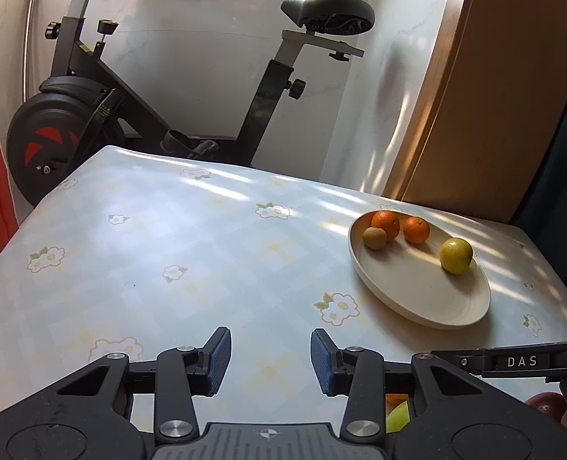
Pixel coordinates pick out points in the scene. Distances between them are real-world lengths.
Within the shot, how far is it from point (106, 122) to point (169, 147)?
0.285 metres

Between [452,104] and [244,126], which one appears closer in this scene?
[452,104]

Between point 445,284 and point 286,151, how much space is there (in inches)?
34.61

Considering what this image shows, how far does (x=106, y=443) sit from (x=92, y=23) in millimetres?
1236

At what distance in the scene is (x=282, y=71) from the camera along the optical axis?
2.337ft

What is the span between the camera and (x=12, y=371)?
0.543 feet

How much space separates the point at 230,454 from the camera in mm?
49

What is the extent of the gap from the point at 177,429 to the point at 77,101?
0.919 meters

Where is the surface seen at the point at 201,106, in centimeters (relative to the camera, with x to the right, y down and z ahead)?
(-28.0, -43.5, 102.8)

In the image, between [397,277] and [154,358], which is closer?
[154,358]

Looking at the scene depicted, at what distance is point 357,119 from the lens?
2.833 ft

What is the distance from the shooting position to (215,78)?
975mm

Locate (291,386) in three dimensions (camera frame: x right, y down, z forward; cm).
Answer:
(0.7, 12.0, 22.5)

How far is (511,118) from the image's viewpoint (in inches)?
18.11

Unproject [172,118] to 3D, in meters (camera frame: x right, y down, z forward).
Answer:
(-0.387, -0.405, 1.037)

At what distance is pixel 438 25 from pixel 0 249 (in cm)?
102.2

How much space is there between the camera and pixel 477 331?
0.309m

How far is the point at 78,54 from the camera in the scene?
2.030 ft

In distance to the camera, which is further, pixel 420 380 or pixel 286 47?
pixel 286 47

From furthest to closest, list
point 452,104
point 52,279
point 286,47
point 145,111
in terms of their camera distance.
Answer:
1. point 145,111
2. point 286,47
3. point 452,104
4. point 52,279

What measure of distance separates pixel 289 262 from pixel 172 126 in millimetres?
915

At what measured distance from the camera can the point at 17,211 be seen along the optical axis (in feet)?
2.845

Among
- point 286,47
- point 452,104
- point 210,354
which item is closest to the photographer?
point 210,354
